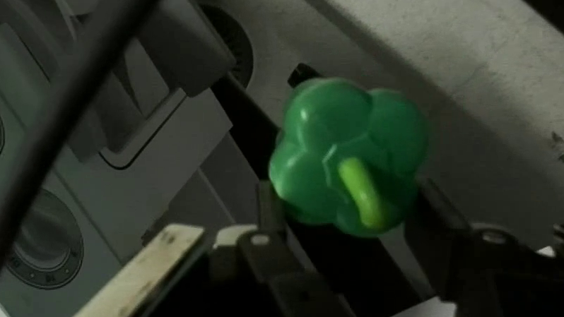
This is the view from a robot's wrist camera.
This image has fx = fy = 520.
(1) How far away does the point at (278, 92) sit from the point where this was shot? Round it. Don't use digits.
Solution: forty-three inches
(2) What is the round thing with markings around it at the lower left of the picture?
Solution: a dial or knob
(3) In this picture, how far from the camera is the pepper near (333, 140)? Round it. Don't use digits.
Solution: six inches
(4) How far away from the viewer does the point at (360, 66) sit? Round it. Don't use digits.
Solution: forty-one inches
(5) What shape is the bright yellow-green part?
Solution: a short, curved stub
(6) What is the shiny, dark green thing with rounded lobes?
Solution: It looks like a green bell pepper, probably a toy one.
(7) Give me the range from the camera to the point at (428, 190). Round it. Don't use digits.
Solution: six inches
